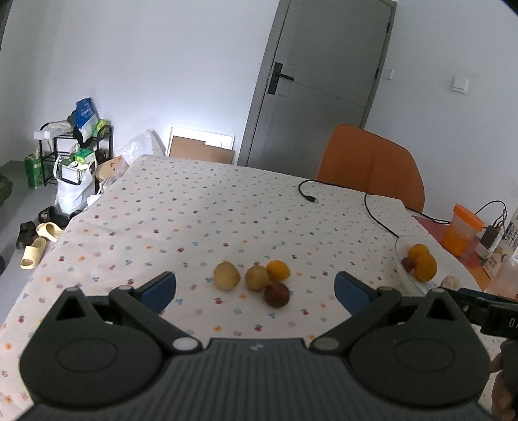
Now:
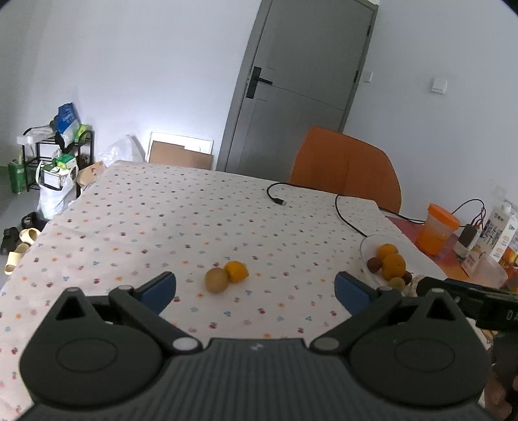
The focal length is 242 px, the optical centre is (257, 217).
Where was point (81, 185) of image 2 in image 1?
[100, 180]
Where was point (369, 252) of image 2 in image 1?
[402, 252]
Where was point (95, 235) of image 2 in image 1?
[125, 232]
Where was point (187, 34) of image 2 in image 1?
[207, 30]
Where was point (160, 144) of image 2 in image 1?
[180, 139]
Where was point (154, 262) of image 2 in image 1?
[192, 261]
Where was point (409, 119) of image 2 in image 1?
[431, 118]
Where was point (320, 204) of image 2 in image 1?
[350, 202]
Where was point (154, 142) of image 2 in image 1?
[174, 137]
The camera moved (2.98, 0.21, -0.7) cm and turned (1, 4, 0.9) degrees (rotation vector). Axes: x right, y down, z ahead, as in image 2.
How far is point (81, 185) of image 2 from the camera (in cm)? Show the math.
Same point in image 1: (100, 180)
Lens distortion: too large to triangulate
Depth by eye ~ 128.3 cm
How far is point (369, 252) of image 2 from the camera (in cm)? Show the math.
Same point in image 1: (402, 252)
Lens distortion: too large to triangulate
Depth by eye ~ 35.8 cm
